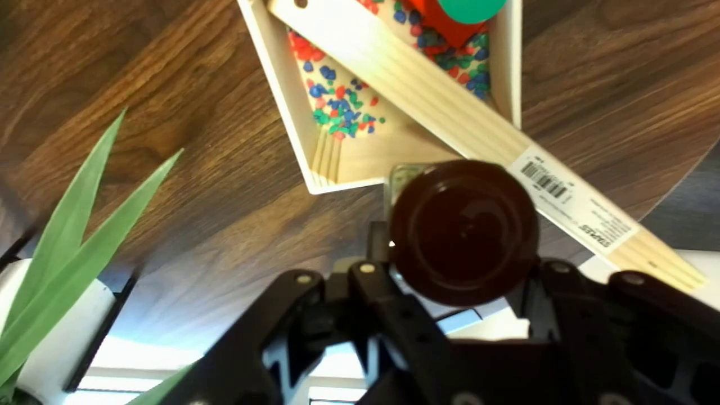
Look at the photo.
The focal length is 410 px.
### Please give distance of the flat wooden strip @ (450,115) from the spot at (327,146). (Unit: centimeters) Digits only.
10

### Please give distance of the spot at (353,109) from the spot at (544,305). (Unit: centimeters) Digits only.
21

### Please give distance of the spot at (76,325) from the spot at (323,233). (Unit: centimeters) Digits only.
22

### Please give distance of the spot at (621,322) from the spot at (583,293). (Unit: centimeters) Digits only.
2

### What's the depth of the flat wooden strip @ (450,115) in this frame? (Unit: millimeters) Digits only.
218

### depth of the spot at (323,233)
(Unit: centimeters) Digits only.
37

